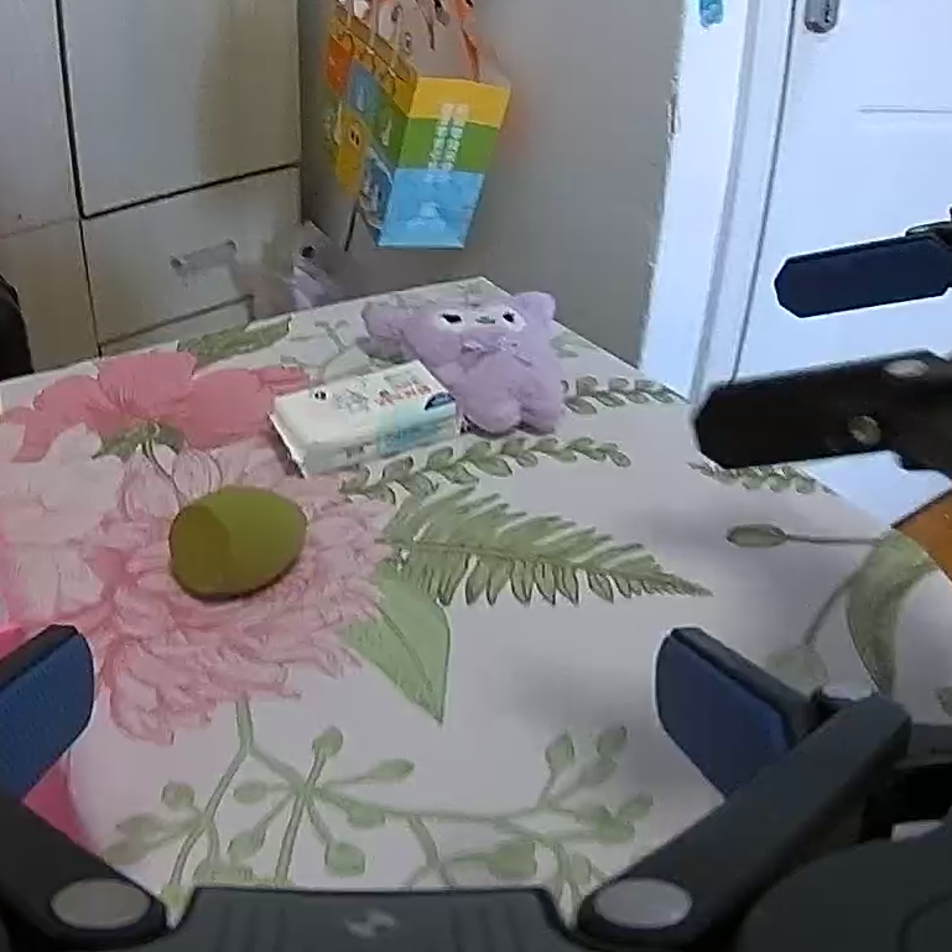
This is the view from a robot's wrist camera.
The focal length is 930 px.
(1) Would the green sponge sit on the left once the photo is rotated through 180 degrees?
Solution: no
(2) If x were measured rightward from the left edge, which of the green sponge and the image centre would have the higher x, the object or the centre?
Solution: the centre
